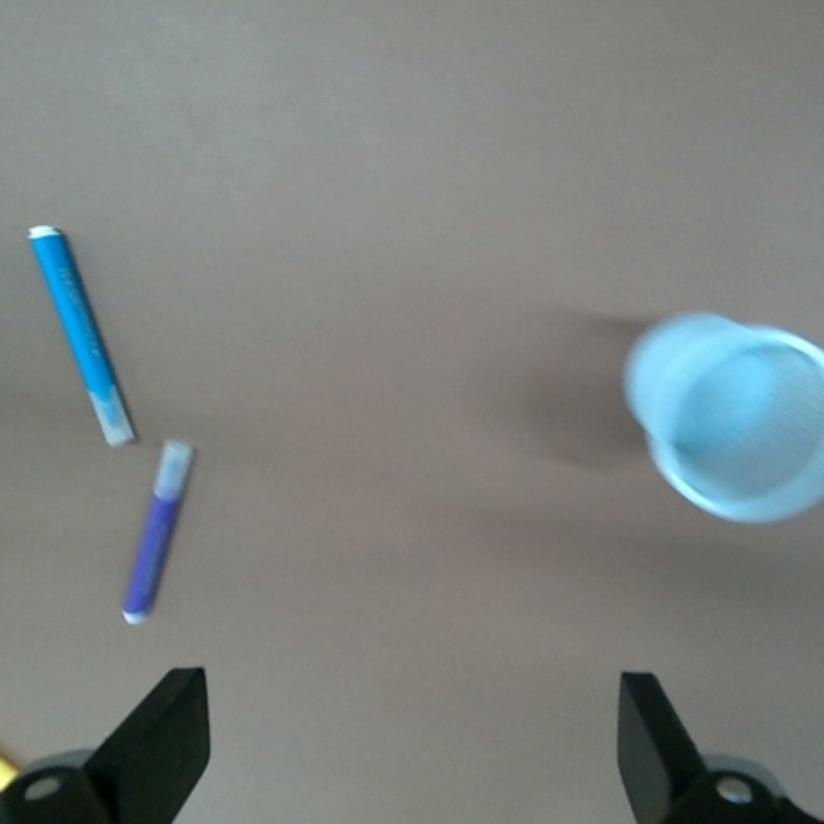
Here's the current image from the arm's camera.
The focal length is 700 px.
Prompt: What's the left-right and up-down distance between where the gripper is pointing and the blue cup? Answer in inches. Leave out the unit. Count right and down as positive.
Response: (7.0, -1.8)

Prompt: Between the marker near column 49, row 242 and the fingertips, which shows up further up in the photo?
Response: the marker near column 49, row 242

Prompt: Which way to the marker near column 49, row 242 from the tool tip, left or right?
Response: left

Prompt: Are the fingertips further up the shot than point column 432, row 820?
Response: yes

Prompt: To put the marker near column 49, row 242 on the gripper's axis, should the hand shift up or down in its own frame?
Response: up

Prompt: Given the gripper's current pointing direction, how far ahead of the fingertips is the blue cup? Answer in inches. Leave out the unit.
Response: 10.0

